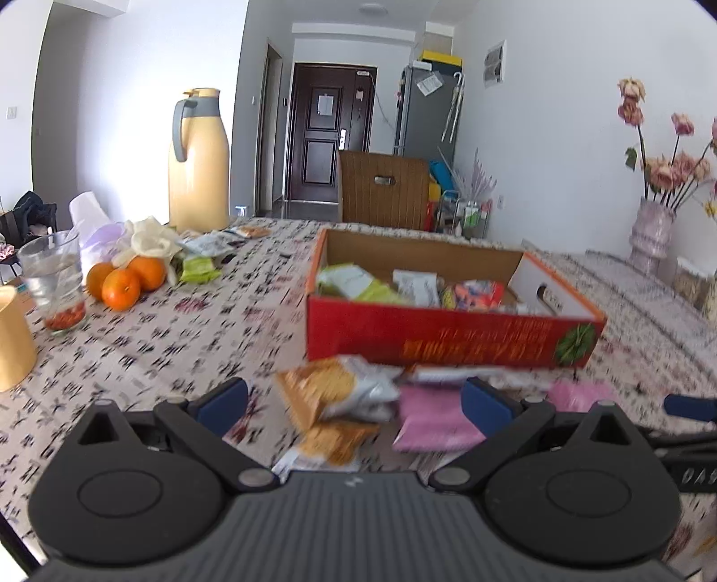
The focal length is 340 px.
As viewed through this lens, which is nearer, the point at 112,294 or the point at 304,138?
the point at 112,294

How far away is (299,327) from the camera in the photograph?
14.48 inches

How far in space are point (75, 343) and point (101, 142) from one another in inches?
133.91

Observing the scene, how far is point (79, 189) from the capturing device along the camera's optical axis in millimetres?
2499

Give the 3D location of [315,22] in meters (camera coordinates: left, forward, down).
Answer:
(0.552, 3.433, -3.796)

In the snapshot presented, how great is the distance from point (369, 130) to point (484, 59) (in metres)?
2.579

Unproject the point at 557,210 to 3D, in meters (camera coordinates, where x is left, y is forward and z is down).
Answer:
(-0.973, 1.363, -0.423)

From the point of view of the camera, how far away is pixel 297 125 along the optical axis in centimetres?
441.3

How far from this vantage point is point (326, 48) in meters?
3.842

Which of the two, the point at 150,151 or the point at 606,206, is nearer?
the point at 606,206

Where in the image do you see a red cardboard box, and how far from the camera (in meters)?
(453, 336), 0.300 meters

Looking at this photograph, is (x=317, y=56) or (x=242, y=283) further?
(x=317, y=56)

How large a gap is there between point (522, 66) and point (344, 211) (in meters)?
1.573

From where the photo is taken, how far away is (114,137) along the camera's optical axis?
232.5cm

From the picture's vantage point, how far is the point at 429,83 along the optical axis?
2.672m

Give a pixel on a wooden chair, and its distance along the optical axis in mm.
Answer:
(385, 188), 1303 mm

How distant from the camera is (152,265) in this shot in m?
0.392

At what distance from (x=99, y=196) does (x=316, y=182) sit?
3.067 metres

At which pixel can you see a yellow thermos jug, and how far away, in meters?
[196,165], 0.587 meters

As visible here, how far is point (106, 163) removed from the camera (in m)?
2.429

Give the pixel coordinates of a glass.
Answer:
(53, 281)

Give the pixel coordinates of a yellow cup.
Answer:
[11,340]
